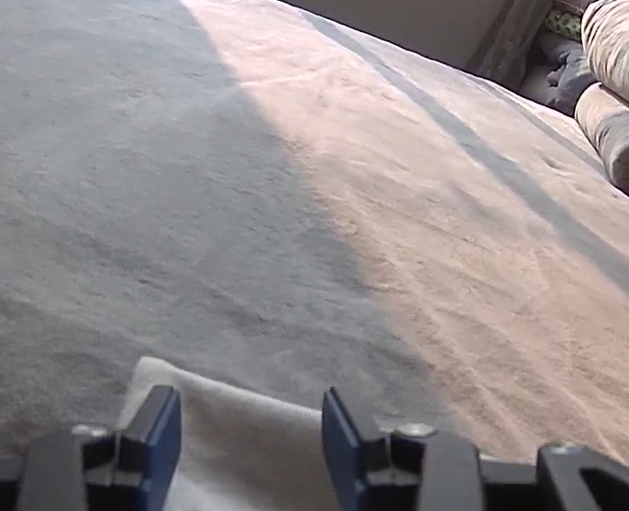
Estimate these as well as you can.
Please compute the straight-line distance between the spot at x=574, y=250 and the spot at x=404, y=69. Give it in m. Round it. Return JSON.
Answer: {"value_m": 0.58}
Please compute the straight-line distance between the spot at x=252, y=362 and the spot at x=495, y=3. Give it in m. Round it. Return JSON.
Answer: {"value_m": 2.19}
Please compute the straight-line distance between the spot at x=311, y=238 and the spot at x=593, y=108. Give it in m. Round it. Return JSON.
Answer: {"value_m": 0.90}
